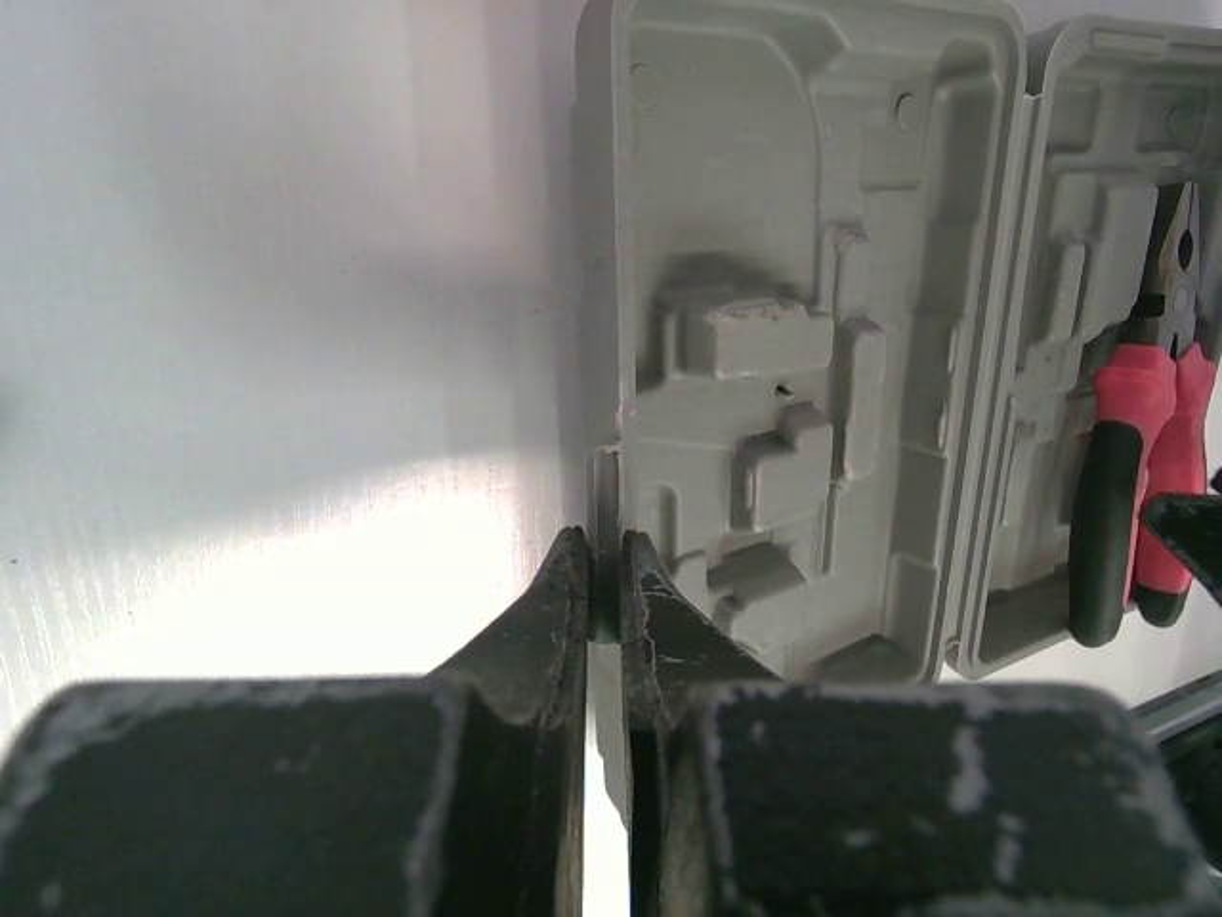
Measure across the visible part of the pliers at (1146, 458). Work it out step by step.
Actual size ≈ 15.3 cm
Edges: (1118, 633), (1190, 185)
Size in pixels = √((1190 - 1118)² + (633 - 185)²) = 454 px
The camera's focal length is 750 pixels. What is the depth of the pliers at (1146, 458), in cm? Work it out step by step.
Distance = focal length × actual size / size in pixels = 750 × 15.3 / 454 = 25.3 cm
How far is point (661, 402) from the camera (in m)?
0.17
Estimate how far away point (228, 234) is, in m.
0.14
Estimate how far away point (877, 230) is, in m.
0.19
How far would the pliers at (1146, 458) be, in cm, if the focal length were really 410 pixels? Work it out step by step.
Distance = focal length × actual size / size in pixels = 410 × 15.3 / 454 = 13.8 cm
